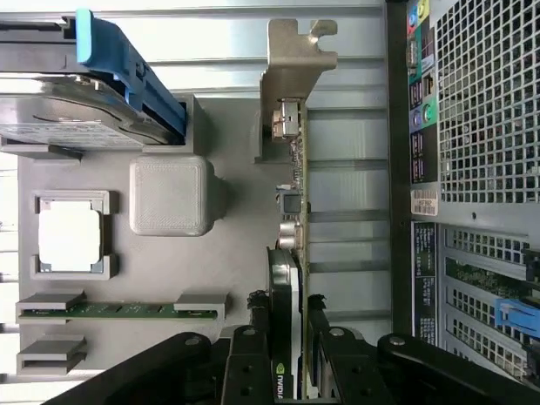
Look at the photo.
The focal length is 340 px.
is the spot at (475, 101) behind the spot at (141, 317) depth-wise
No

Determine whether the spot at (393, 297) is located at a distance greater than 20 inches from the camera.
No

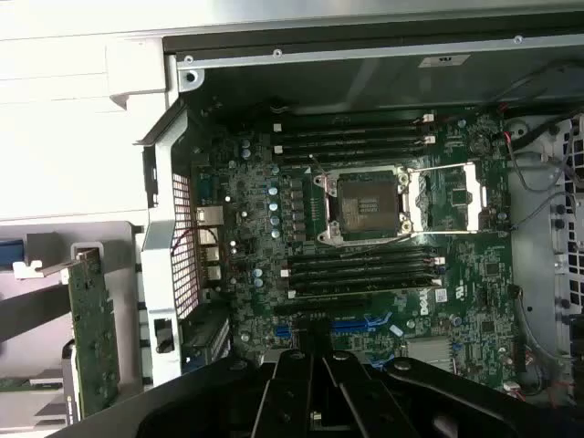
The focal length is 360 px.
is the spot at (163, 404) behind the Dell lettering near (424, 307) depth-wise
No

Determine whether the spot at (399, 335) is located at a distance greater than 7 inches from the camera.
Yes

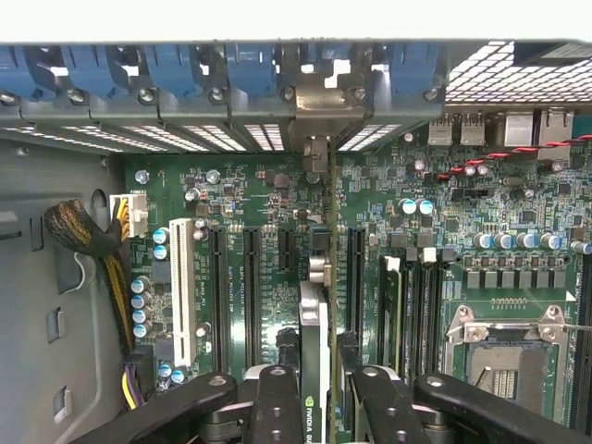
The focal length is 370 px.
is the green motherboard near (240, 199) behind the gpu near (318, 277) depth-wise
Yes

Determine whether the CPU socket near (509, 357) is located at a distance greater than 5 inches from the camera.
Yes

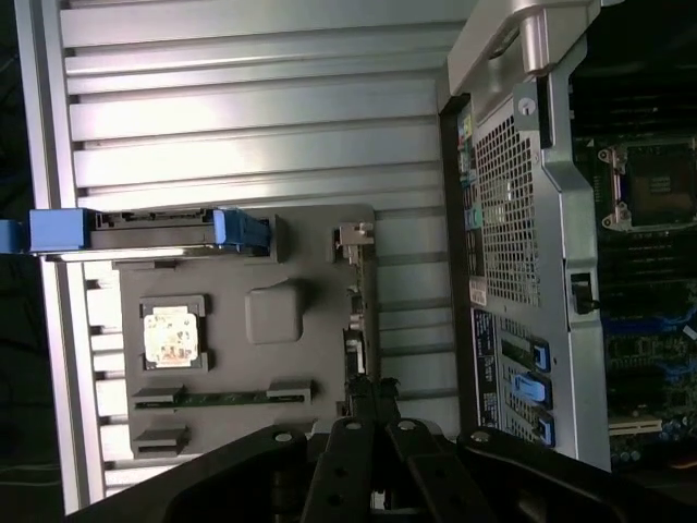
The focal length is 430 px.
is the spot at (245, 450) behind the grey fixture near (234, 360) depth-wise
No

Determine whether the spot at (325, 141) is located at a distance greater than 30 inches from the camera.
No

